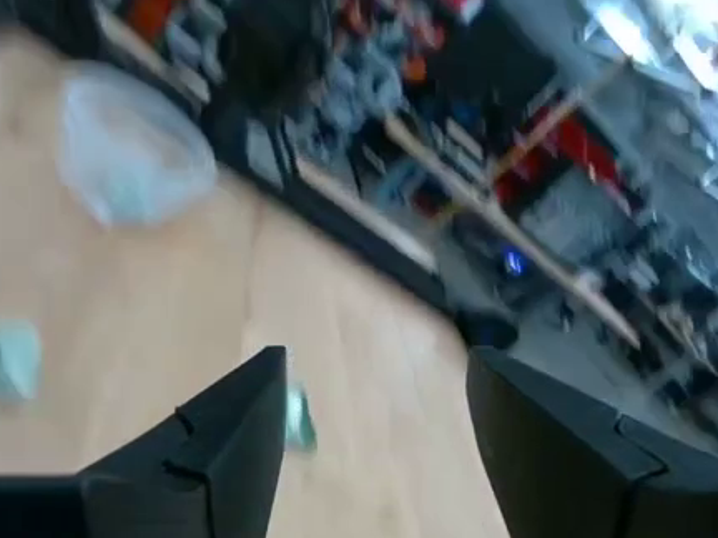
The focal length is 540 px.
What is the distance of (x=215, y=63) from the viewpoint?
0.492m

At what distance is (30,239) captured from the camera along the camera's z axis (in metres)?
0.277

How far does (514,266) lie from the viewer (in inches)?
161.56

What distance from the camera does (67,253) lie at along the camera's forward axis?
0.950 ft

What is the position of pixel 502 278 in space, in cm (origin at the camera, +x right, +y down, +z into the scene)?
(108.1, 7.1, 414.7)

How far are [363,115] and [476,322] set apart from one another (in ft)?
5.033

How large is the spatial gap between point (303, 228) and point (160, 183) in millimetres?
238

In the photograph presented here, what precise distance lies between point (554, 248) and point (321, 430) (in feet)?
8.049

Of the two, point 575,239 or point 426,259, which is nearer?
point 426,259

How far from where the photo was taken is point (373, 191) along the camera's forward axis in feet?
8.321

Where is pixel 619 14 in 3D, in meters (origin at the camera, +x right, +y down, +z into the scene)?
(1.762, -1.736, 3.766)

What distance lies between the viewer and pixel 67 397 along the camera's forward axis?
0.228 metres

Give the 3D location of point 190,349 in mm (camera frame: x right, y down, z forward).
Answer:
(-99, 47, 307)

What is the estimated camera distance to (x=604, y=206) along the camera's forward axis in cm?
247.8

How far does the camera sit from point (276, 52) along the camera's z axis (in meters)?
0.466

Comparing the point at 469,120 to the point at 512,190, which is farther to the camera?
the point at 469,120

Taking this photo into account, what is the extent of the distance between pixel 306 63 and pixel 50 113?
214 mm

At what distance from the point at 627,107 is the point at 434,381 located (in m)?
4.288

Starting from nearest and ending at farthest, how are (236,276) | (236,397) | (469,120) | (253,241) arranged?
1. (236,397)
2. (236,276)
3. (253,241)
4. (469,120)

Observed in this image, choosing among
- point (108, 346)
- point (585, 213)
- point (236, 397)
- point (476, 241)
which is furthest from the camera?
point (476, 241)

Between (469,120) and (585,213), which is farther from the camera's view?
(469,120)

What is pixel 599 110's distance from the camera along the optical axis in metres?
4.157

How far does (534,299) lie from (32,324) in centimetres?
317.4
